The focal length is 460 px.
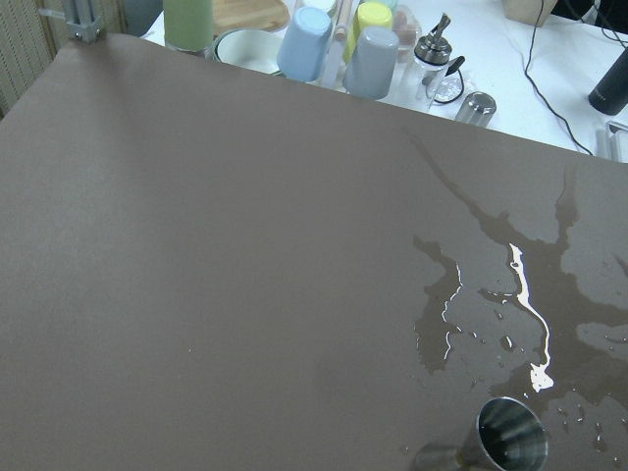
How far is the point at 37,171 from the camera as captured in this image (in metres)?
0.48

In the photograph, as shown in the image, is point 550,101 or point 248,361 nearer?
point 248,361

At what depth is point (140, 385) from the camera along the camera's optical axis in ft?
1.22

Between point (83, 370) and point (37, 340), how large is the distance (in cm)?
4.9

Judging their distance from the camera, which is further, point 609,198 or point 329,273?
point 609,198

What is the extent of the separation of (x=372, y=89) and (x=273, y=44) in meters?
0.22

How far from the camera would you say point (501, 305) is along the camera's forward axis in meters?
0.48

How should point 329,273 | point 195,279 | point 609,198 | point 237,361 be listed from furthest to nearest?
point 609,198, point 329,273, point 195,279, point 237,361

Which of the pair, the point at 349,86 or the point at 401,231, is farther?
the point at 349,86

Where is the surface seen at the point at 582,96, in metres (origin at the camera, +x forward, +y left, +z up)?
(0.963, -0.567, 0.300)

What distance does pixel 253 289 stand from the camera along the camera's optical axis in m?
0.44

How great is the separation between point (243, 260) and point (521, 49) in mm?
906

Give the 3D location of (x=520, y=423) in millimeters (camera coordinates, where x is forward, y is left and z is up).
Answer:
(306, -138, -125)

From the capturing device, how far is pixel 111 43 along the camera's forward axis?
24.19 inches

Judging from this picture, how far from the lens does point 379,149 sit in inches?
23.30

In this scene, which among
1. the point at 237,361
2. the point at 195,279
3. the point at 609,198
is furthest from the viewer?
the point at 609,198

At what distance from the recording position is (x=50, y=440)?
1.112 ft

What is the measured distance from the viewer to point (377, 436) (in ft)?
1.26

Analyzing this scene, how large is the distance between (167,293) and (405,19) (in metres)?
0.74

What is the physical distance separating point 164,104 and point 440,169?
35.9cm

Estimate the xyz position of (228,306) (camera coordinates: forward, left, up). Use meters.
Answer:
(0.428, 0.081, -0.064)

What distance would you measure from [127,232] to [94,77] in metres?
0.25

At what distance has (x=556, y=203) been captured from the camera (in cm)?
59.2
